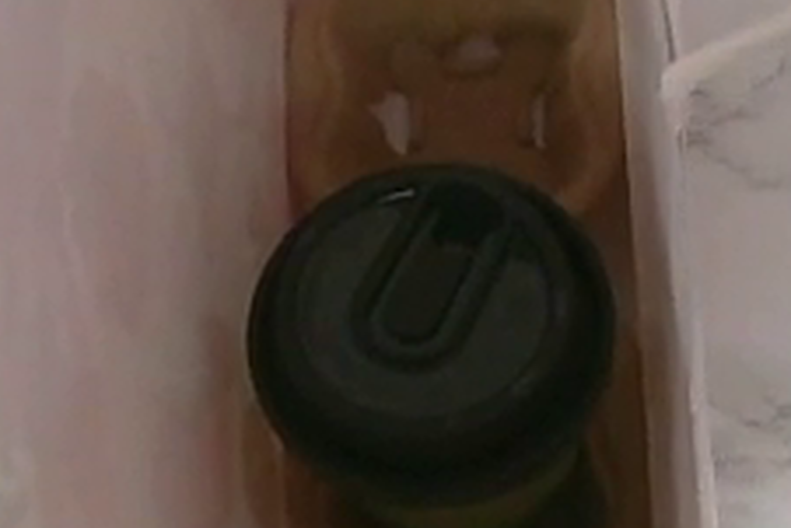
Q1. Suppose we store range-from-camera for the takeout coffee and the brown pulp carrier. Which gets the maximum of the two ranges, the takeout coffee or the brown pulp carrier?
A1. the brown pulp carrier

Q2. Someone says the takeout coffee is farther from the camera than the brown pulp carrier. Are they right?
A2. no

